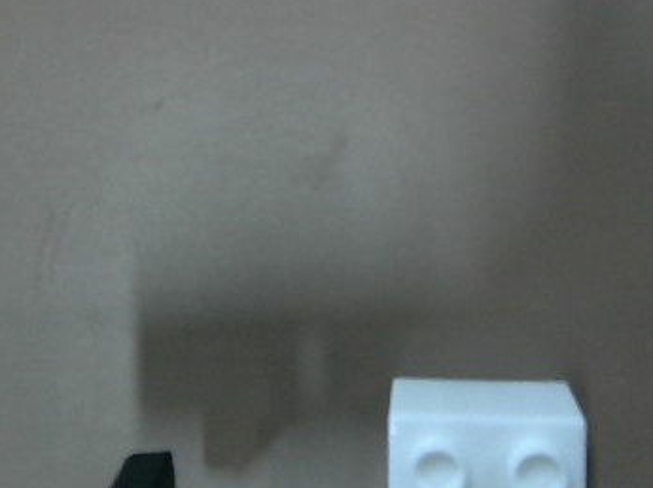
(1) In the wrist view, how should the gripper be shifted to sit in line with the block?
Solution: Right: 5 mm, up: 8 mm
